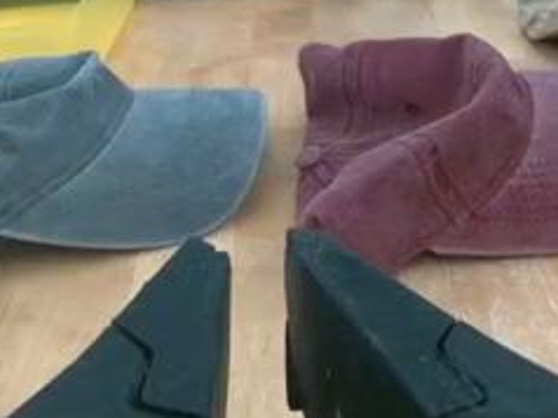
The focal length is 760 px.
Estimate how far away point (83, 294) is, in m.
0.352
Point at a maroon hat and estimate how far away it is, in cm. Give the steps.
Position in the image: (470, 158)
Edges: (492, 50), (505, 254)
Span in pixels = √((505 - 492)² + (254 - 50)²) = 204 px
Actual span ≈ 9.4 cm
Distance = focal length · actual span / span in pixels = 760 · 9.4 / 204 = 35.0 cm
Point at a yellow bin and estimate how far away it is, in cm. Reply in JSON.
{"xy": [8, 1], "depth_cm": 75.6}
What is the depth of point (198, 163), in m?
0.391
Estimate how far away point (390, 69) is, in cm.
40.1
